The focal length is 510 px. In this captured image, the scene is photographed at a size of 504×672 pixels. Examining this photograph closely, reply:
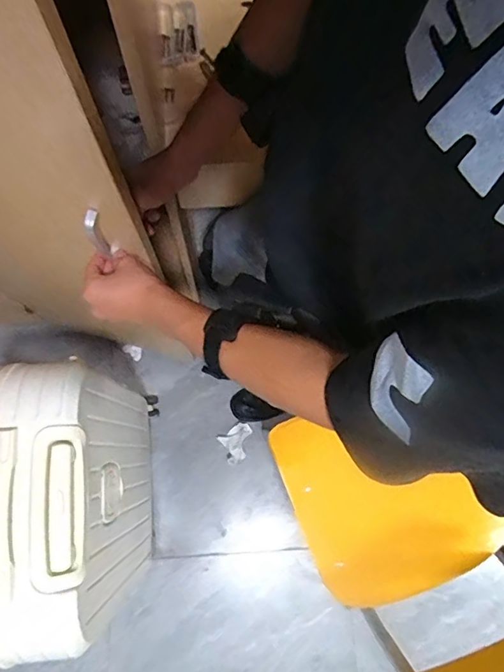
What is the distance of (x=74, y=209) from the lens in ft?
1.950

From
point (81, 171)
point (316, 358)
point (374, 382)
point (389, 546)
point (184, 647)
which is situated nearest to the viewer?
point (374, 382)

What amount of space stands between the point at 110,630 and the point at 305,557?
48.8 centimetres

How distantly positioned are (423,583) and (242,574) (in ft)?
1.650

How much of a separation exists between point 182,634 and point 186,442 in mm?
444

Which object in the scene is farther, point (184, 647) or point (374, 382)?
point (184, 647)

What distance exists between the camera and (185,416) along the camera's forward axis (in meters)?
1.297

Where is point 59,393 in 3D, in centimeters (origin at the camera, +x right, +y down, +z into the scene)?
(-26.7, 8.0, 69.8)

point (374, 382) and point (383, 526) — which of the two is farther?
point (383, 526)

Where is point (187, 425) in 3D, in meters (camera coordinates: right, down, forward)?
(-0.166, 0.229, 1.293)

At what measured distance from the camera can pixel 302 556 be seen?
1.235m

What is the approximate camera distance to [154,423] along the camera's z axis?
50.20 inches

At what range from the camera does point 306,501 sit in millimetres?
894

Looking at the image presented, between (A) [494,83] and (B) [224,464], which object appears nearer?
(A) [494,83]

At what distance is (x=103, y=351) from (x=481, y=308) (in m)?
1.158

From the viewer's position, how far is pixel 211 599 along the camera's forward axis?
1221 millimetres

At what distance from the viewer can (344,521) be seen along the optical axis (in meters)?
0.891

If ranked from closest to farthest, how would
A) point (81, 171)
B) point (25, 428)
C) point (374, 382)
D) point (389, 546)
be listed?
point (374, 382)
point (81, 171)
point (25, 428)
point (389, 546)

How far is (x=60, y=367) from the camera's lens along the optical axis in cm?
73.4

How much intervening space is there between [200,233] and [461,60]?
1.171 metres

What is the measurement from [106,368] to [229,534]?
514 mm

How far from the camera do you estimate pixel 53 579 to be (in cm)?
64.2

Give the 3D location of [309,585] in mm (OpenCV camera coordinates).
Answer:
(139, 602, 1219)
